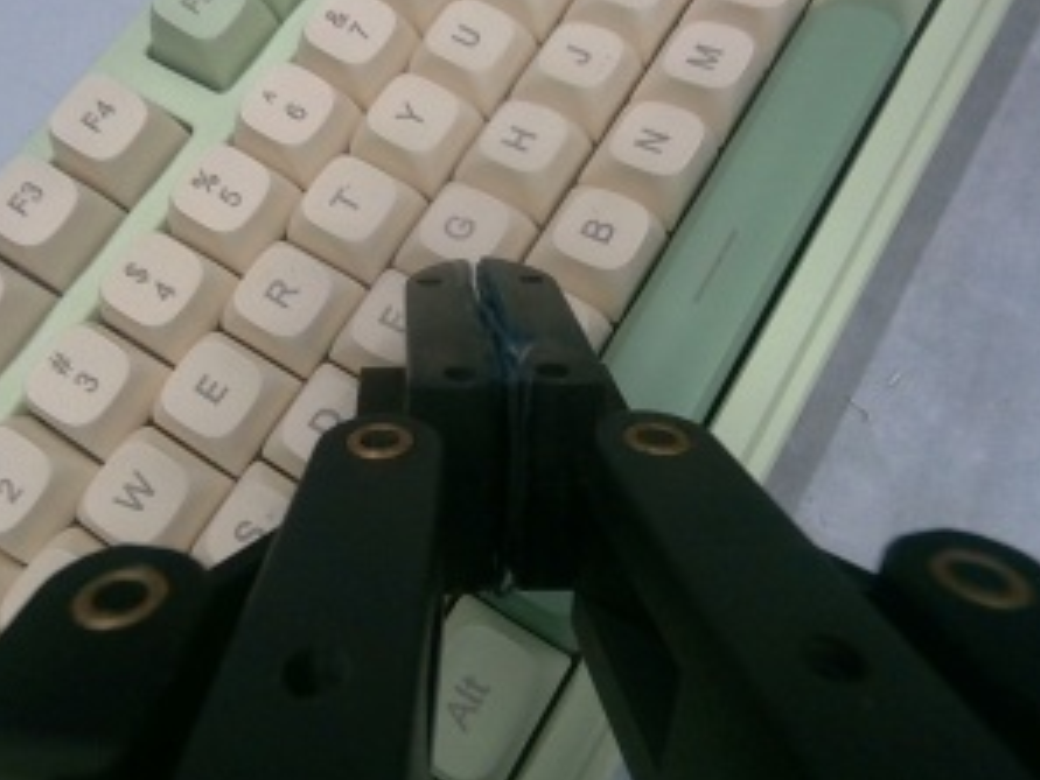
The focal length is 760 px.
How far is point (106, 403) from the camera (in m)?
0.116
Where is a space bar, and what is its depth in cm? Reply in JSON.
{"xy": [677, 344], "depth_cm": 11.1}
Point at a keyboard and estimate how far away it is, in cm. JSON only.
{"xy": [649, 120], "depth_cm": 12.4}
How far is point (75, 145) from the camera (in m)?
0.128
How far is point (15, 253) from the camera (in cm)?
12.5
